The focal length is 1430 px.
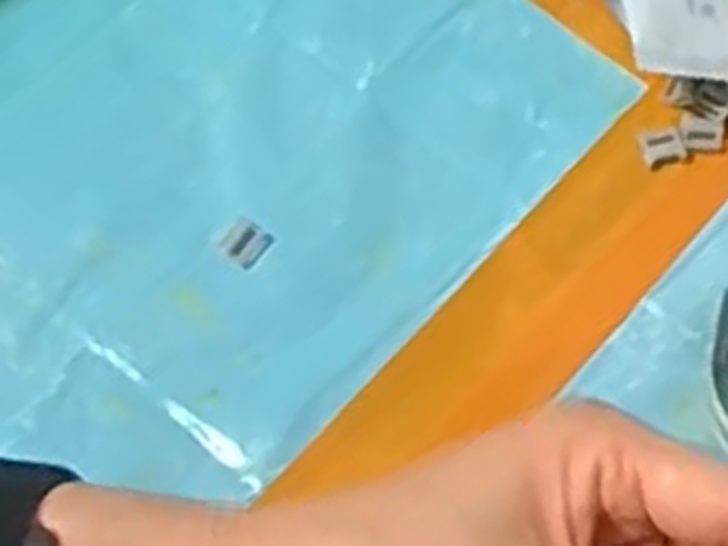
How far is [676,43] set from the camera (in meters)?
0.413

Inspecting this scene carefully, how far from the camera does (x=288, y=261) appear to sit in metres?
0.420

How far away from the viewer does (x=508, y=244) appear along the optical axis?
0.414 meters

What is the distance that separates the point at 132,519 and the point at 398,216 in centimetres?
13.7

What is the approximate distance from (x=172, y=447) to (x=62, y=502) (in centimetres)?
7.2

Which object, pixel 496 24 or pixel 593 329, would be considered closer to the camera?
pixel 593 329

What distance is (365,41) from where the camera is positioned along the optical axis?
1.492 feet

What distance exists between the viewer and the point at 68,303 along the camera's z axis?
41.9 cm

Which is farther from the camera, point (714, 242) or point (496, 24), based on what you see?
point (496, 24)

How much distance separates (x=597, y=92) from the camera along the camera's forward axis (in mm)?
438

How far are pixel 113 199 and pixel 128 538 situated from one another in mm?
143

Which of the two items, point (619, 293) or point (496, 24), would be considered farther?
point (496, 24)

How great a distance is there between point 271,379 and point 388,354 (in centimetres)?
3.3

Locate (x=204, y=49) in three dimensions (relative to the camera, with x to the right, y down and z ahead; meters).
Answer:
(-0.050, -0.071, 0.457)

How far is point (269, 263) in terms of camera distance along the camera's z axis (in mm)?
419

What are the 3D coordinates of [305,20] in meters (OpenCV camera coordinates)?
(-0.019, -0.081, 0.460)

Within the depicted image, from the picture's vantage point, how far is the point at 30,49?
0.459 metres

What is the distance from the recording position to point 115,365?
0.410 metres

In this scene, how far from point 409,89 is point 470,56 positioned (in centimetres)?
2.3

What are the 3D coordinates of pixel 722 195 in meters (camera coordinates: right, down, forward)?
(0.107, -0.023, 0.418)

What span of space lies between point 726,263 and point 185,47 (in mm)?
183
